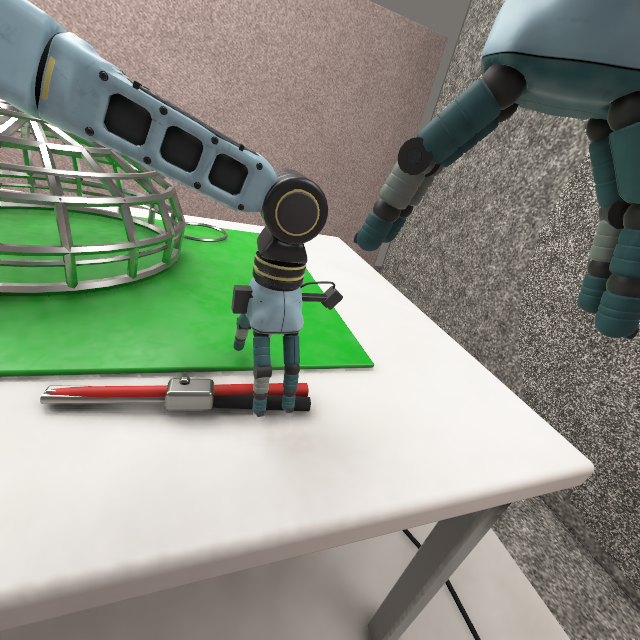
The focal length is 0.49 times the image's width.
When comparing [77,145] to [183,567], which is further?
[77,145]

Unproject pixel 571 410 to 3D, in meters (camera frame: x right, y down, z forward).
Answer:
(1.000, 0.360, 1.303)

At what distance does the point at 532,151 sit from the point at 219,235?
1.46 meters

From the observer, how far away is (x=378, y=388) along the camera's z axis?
531 mm

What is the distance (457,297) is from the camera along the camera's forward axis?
1.87m

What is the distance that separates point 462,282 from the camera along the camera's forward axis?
6.037ft

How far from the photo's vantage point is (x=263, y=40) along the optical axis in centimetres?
204.9

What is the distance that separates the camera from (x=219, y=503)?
12.49 inches

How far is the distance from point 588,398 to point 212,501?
4.817ft

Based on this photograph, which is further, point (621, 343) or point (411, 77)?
point (411, 77)

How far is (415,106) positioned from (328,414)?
283.2 cm

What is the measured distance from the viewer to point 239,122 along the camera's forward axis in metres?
2.23

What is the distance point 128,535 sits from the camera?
277mm

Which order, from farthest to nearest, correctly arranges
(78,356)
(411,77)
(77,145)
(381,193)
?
(411,77) → (77,145) → (78,356) → (381,193)

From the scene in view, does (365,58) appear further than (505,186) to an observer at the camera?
Yes

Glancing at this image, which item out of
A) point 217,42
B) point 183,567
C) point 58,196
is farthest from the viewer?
point 217,42

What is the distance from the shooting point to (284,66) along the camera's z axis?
215.0cm

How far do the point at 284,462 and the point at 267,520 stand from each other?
67 mm

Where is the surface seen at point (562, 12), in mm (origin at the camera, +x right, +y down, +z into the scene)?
(93, -117, 125)

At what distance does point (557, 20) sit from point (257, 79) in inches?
99.82

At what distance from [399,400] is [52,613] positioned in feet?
1.43

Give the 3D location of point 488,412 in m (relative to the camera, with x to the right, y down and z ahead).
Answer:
(0.279, 0.153, 0.542)

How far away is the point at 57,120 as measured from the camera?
0.24 metres
